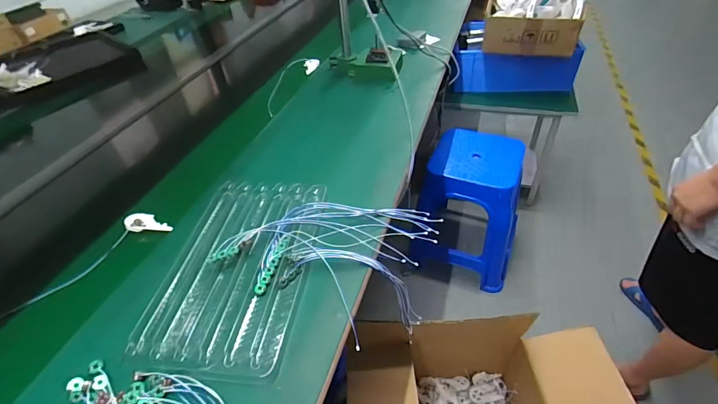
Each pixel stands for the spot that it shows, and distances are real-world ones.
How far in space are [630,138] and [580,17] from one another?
2.749 feet

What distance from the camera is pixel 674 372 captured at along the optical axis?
101.8cm

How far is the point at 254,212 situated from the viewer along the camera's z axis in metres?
0.723

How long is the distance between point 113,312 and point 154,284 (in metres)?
0.066

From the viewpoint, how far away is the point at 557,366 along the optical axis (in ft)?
2.955

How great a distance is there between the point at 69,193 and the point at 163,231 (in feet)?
4.271

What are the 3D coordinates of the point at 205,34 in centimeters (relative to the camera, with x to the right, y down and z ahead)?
(-75.2, -81.8, 183.9)

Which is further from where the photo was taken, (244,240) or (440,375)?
(440,375)

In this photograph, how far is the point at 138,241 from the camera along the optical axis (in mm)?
706

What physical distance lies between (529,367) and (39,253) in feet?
5.856

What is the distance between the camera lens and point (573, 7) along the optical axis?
1.247 meters

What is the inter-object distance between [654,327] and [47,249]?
2257 mm

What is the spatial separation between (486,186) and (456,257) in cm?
35.6

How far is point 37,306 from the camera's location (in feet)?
2.012

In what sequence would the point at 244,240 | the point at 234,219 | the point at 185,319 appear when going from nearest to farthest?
1. the point at 185,319
2. the point at 244,240
3. the point at 234,219

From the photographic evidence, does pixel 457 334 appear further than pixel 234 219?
Yes

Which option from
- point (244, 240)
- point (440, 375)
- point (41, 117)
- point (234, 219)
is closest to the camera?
point (244, 240)

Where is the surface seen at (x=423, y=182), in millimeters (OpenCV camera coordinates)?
(222, -67, 1297)

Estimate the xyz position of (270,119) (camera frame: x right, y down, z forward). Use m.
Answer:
(-0.234, -0.220, 0.994)

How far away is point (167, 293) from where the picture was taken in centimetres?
59.2

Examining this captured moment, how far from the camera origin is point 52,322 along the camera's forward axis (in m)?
0.613

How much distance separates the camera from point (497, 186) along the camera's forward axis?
1.165 metres

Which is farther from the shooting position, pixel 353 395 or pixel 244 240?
pixel 353 395
